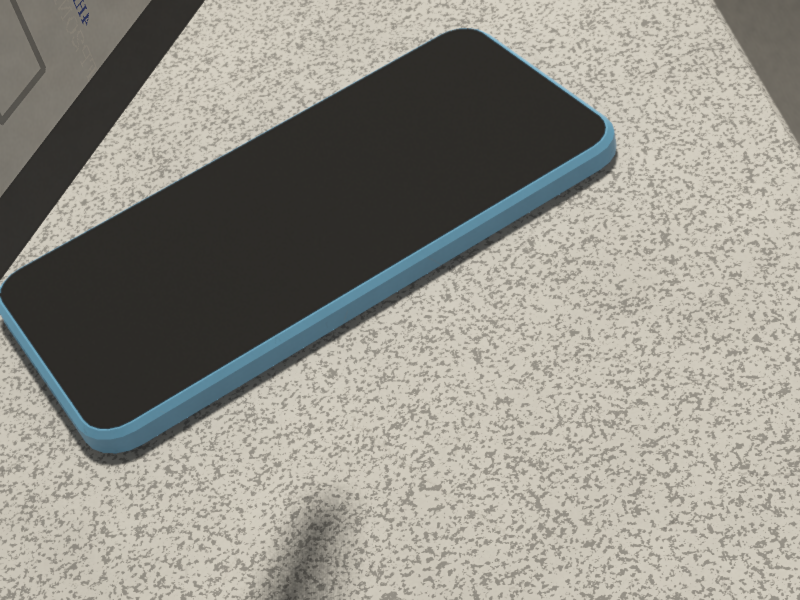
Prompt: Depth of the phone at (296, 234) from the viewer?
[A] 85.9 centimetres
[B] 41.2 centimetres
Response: [B]

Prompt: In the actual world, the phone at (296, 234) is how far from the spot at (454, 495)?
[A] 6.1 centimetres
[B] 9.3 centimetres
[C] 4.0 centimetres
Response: [B]

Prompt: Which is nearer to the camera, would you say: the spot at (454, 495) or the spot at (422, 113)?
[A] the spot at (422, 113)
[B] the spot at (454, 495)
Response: [B]

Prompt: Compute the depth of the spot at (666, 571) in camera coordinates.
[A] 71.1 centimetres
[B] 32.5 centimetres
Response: [B]

